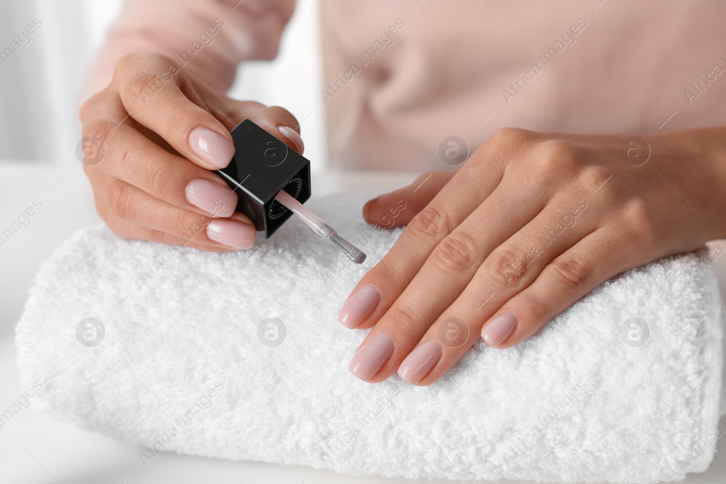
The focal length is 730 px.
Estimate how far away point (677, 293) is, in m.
0.202
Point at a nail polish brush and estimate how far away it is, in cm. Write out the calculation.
Location: (320, 226)
Edge pixels: (278, 193), (363, 261)
Size in pixels = sqrt((363 - 278)^2 + (261 - 193)^2) = 109 px
Physical size ≈ 3.3 cm
Distance = focal length * physical size / size in pixels = 730 * 3.3 / 109 = 22.1 cm
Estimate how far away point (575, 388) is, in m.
0.193
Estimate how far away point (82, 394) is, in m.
0.221
